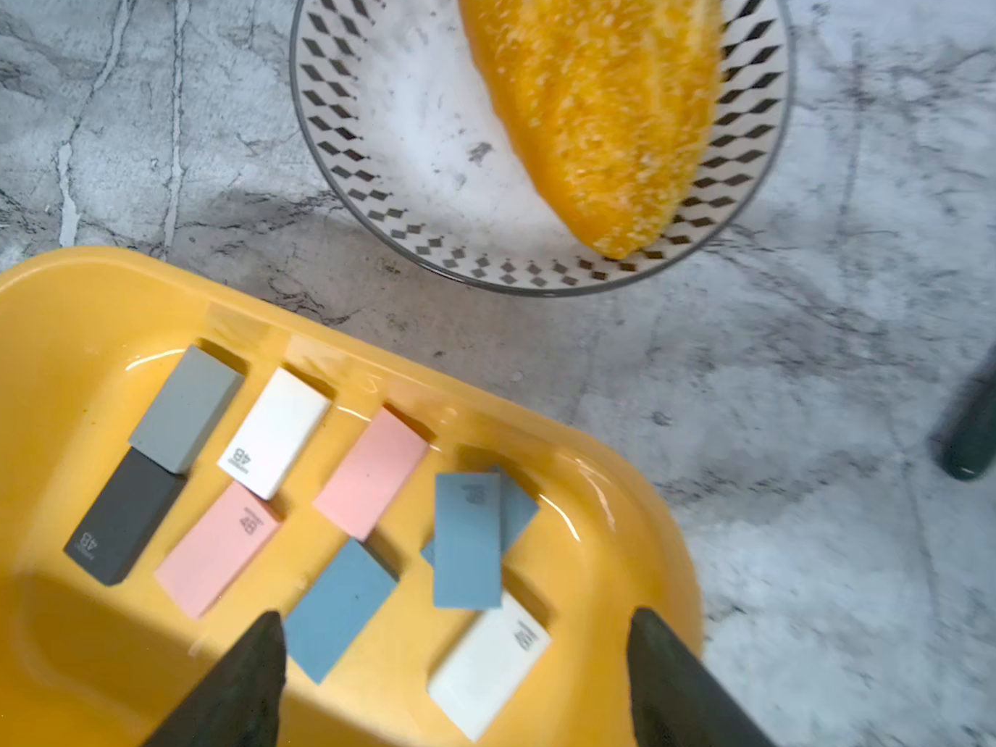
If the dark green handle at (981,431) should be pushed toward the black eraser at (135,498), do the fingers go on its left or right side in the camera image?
right
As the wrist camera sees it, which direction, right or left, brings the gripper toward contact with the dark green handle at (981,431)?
right
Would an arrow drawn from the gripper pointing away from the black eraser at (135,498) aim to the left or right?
right
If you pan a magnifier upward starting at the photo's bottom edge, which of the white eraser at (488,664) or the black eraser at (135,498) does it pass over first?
the white eraser
